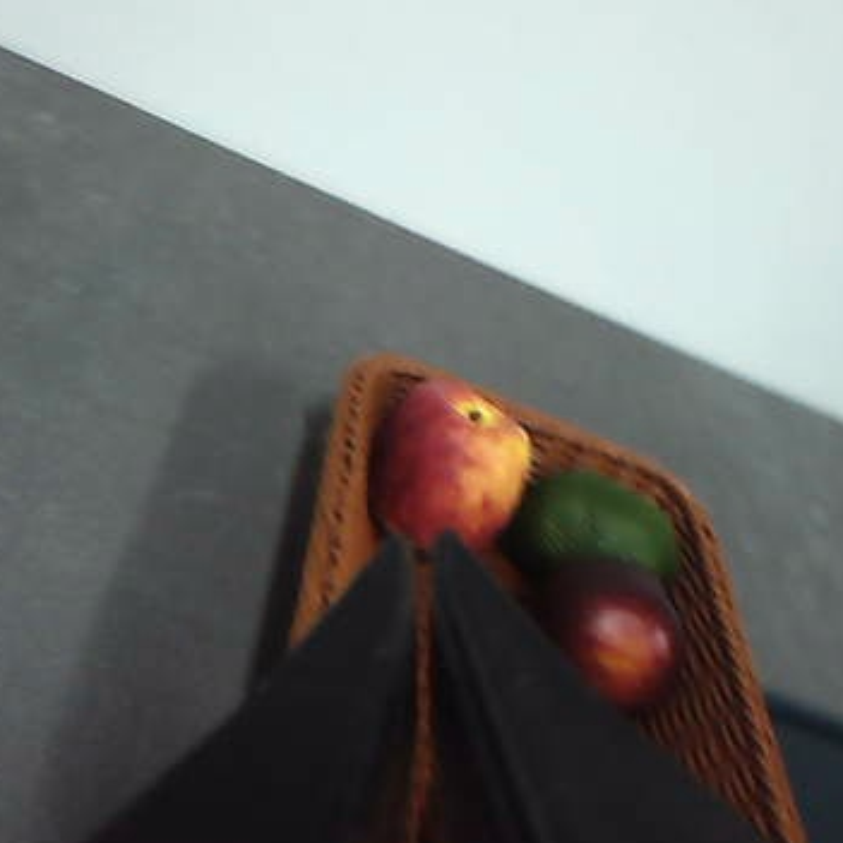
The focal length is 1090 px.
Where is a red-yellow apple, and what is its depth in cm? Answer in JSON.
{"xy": [450, 452], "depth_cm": 46.5}
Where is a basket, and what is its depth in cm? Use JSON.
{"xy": [712, 716], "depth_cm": 44.2}
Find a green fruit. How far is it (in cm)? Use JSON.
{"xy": [580, 512], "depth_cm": 49.9}
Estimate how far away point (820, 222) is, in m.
0.804
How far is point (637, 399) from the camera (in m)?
0.757
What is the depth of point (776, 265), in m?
0.823
